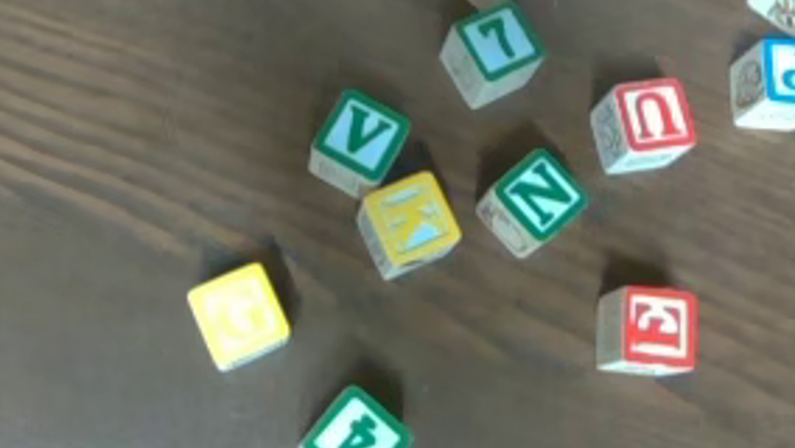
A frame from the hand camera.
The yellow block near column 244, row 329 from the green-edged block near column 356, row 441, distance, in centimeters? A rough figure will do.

Somewhere around 6 cm.

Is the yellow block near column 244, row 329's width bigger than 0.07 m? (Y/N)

N

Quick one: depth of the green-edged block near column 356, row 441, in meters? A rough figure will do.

I'd estimate 0.33 m.

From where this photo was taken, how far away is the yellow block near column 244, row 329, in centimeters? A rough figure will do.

Approximately 34 cm.

